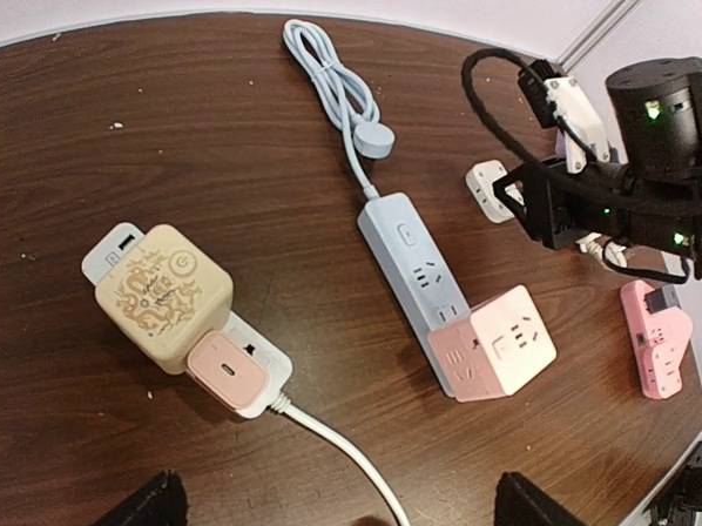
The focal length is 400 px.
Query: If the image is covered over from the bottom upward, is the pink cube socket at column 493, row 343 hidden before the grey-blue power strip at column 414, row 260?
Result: yes
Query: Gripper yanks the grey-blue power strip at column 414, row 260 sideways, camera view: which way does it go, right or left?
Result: left
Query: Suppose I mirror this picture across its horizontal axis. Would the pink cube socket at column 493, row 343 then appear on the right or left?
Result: right
